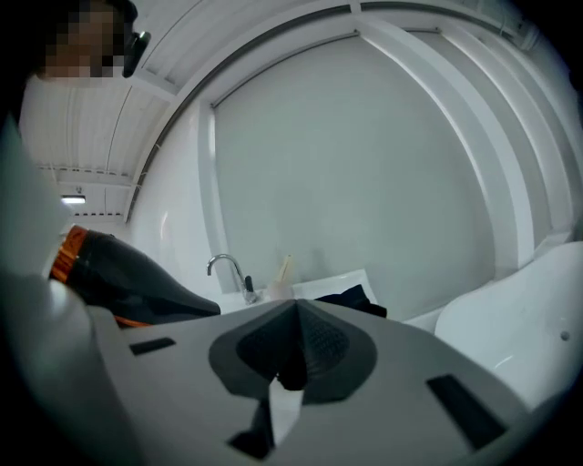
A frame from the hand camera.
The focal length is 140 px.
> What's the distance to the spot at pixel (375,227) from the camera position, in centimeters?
56.0 cm
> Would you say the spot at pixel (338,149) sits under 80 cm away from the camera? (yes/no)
Yes
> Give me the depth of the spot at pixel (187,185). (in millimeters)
864 mm
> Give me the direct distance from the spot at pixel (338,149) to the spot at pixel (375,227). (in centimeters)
42.0 cm
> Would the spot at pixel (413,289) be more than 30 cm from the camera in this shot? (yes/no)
Yes
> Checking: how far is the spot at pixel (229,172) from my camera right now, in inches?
34.5 in
